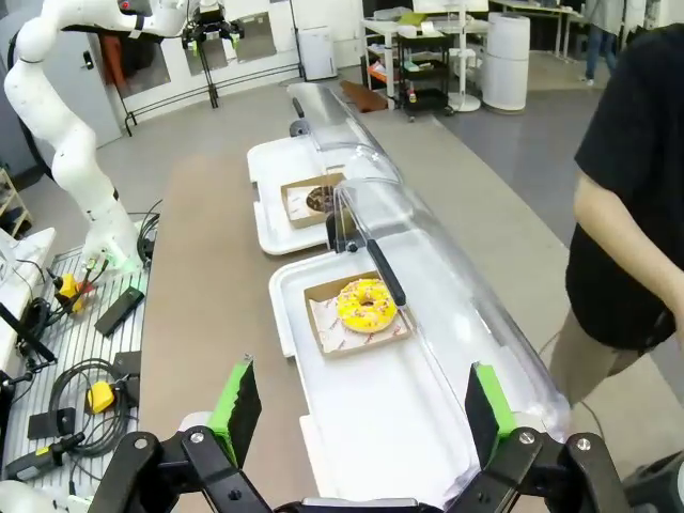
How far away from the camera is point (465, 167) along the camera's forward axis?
244.3 centimetres

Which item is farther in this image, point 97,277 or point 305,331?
point 97,277

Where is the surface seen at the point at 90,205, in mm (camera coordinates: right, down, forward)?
(-667, -151, 846)

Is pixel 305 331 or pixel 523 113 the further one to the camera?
pixel 523 113

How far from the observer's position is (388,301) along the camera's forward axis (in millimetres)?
577

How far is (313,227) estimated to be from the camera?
29.94 inches

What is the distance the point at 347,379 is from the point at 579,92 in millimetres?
4373

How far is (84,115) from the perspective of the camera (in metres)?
3.370

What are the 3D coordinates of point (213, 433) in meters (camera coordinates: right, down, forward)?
(-0.036, 0.046, 0.094)

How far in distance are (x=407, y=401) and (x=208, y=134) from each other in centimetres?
336.7

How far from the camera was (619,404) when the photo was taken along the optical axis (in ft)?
4.081

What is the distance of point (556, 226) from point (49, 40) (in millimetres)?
2323

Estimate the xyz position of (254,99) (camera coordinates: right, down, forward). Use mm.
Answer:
(-974, -1729, 3760)

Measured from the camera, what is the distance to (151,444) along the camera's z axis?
3.29 inches

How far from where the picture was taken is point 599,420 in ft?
4.013

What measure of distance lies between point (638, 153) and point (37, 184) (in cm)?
500.4

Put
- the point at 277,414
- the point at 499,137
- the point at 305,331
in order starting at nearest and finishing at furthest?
the point at 277,414 → the point at 305,331 → the point at 499,137

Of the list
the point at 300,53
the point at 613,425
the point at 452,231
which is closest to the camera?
the point at 613,425

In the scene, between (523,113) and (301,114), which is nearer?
(301,114)

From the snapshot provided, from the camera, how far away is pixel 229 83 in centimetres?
399.4

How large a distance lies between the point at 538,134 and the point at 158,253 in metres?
2.945

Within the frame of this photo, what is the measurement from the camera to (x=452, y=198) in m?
2.222

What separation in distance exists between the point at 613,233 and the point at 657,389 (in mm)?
1413
